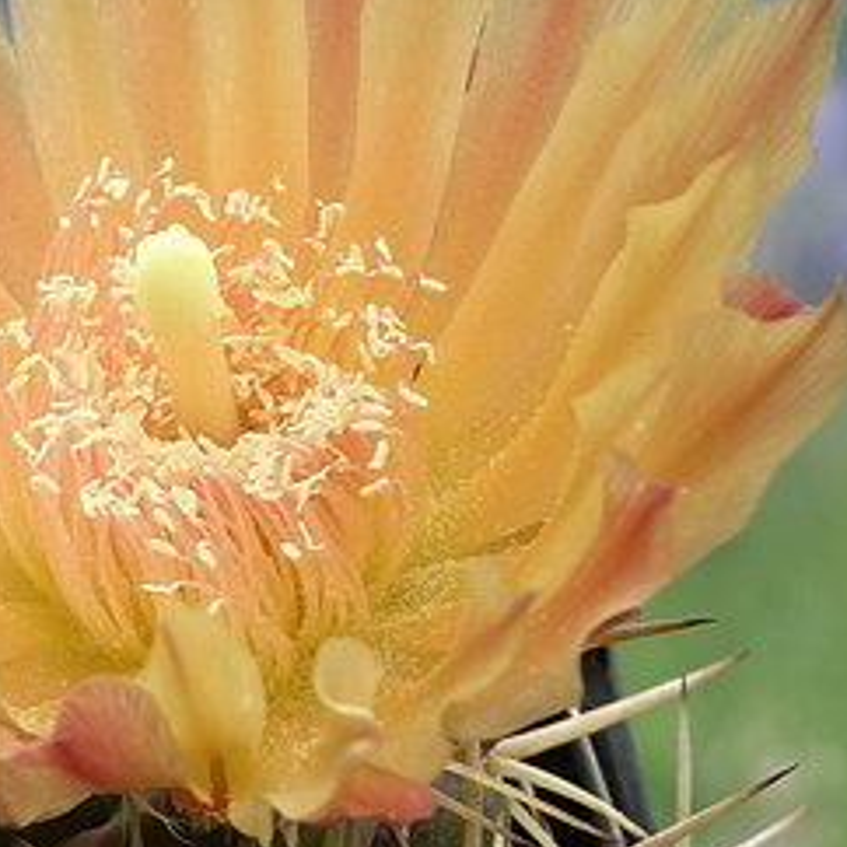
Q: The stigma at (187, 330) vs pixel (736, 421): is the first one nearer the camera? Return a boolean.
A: False
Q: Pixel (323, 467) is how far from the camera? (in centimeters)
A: It's 17.8 centimeters away.
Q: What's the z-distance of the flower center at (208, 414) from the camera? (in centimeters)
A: Somewhere near 18.2 centimeters.
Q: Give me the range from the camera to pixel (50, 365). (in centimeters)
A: Close to 18.1 centimeters.
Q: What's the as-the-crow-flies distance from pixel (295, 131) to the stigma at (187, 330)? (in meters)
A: Best guess: 0.012 meters.
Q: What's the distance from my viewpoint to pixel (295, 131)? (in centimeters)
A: Depth: 18.0 centimeters.
